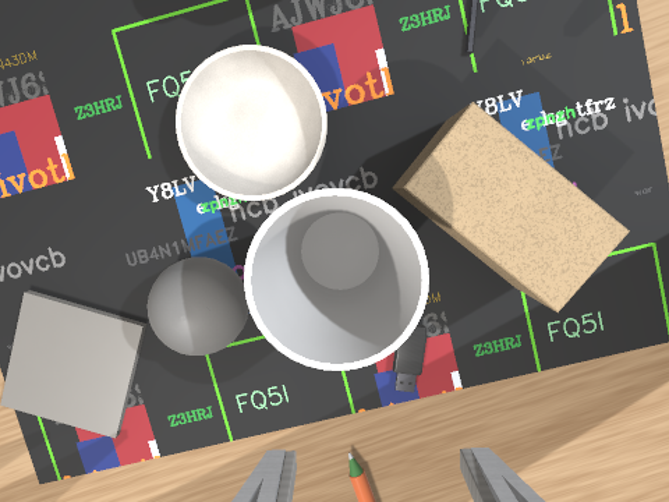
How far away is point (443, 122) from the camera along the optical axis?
30.3 cm

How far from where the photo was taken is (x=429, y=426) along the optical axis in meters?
0.327

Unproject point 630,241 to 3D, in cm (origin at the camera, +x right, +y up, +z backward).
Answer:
(18.1, 0.5, -30.8)

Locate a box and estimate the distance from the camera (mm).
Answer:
[510,208], 243 mm

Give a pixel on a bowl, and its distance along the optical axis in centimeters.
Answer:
(251,123), 30.2 centimeters

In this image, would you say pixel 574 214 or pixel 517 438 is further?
pixel 517 438

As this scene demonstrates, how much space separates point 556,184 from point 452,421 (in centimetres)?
16.8

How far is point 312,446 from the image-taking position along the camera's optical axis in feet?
1.085

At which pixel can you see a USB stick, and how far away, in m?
(410,360), 0.314 m

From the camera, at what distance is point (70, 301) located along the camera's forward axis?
0.323 metres

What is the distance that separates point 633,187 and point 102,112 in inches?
12.84

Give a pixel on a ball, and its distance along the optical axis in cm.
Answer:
(198, 306), 26.4 cm

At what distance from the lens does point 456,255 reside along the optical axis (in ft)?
1.025

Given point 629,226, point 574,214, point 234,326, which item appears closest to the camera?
point 574,214

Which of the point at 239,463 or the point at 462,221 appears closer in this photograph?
the point at 462,221

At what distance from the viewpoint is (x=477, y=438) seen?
12.87 inches

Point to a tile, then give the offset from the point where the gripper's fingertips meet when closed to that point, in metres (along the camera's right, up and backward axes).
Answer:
[73, 364], offset (-0.177, -0.026, -0.209)

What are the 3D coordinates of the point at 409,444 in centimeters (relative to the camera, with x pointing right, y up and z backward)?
(4.9, -12.6, -32.9)

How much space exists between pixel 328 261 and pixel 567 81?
0.178 meters

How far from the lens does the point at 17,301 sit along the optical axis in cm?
32.4

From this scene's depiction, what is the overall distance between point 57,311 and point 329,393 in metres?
0.180

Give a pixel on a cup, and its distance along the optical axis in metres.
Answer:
[336, 279], 0.312 metres

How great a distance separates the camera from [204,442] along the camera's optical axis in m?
0.332
